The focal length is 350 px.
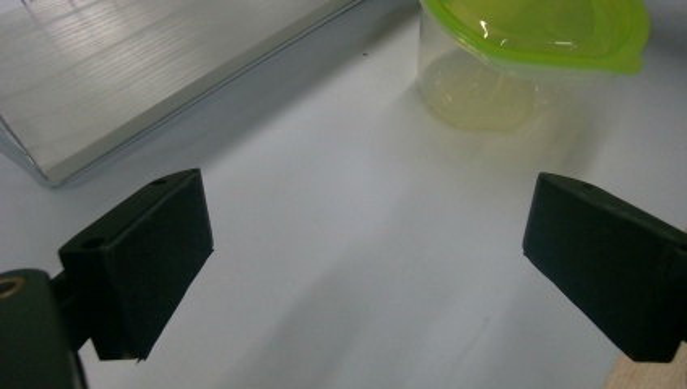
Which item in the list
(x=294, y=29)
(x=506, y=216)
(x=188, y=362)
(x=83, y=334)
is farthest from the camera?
(x=294, y=29)

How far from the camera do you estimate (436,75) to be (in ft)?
0.73

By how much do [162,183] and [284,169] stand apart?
98mm

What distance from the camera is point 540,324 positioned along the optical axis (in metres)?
0.14

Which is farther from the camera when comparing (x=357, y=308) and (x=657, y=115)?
(x=657, y=115)

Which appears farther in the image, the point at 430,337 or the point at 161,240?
the point at 430,337

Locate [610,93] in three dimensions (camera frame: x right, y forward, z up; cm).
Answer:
(16.5, 21.4, 6.2)

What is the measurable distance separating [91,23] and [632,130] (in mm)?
339

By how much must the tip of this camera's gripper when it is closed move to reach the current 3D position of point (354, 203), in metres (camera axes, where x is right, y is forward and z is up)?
(-0.005, 0.060, 0.002)

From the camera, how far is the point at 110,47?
0.705 ft

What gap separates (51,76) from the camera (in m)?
0.20

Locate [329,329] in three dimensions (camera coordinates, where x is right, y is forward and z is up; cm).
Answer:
(-0.5, 14.0, -5.4)

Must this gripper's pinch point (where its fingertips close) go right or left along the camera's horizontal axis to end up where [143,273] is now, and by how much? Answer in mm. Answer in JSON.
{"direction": "left", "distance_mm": 52}

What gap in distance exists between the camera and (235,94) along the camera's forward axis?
0.697 feet

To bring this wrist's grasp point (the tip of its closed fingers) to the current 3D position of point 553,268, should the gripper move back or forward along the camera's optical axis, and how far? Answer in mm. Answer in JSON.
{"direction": "back", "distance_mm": 27}

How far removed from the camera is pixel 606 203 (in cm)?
7.3

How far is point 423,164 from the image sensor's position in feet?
0.61

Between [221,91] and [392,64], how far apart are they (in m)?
0.11

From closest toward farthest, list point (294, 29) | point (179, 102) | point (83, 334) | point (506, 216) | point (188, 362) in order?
point (83, 334), point (188, 362), point (506, 216), point (179, 102), point (294, 29)

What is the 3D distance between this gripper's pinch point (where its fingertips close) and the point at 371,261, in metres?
0.05

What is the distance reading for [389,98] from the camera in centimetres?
21.1

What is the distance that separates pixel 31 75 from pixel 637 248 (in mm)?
283

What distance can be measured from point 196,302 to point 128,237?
8.8 cm

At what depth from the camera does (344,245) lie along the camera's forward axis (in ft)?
0.53

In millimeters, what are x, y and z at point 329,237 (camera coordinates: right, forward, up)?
(-6, 162, -20)

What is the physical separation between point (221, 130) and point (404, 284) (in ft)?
0.42

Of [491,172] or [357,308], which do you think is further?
[491,172]
